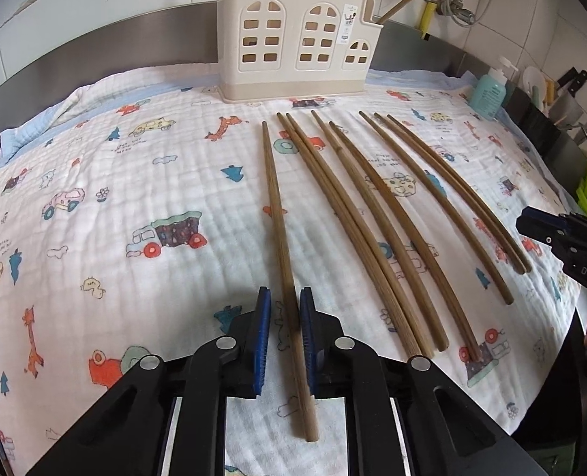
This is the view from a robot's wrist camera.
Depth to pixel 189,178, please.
Roughly 6.6 inches

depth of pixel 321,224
Roughly 6.3 inches

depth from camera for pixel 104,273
Roughly 4.7 inches

